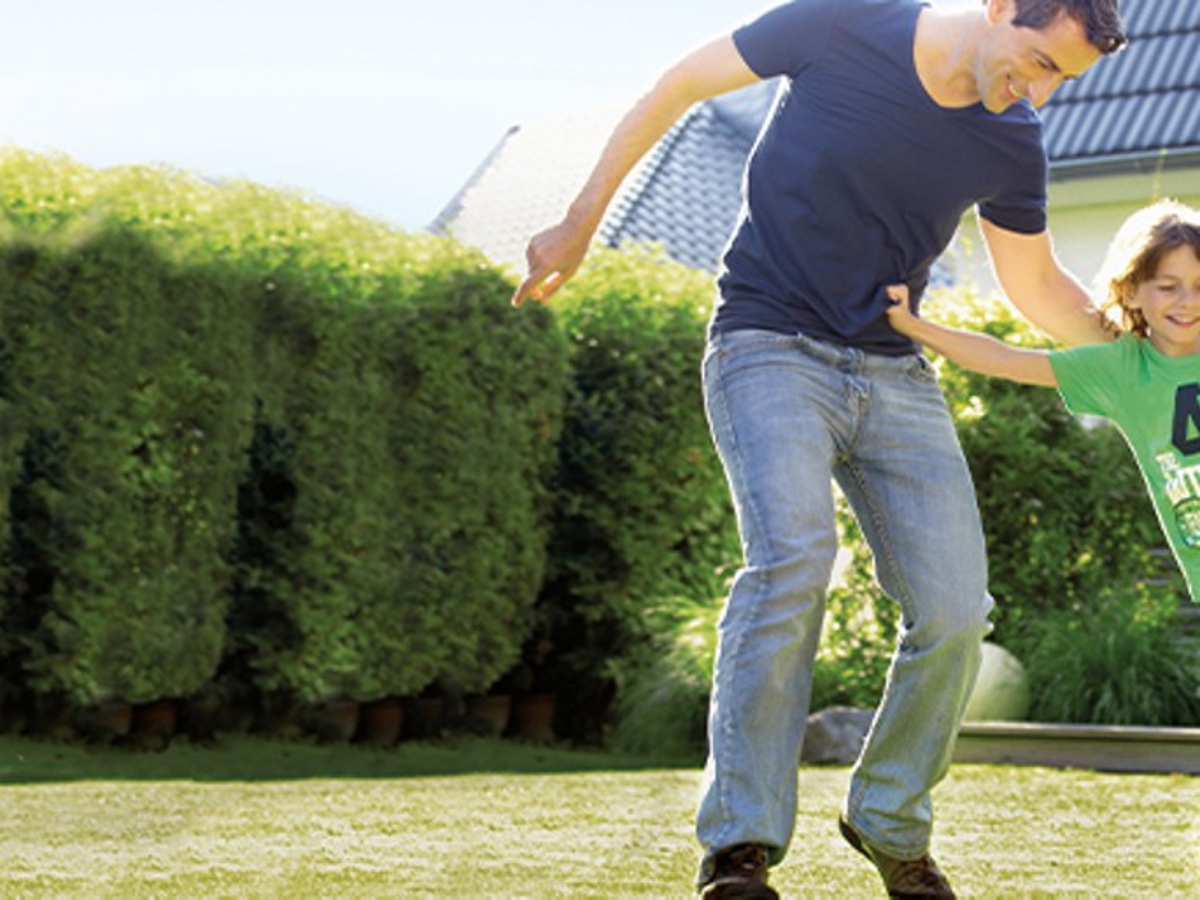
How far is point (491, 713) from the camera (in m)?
10.844
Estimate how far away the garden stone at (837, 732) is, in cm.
884.4
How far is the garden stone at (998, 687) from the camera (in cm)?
885.2
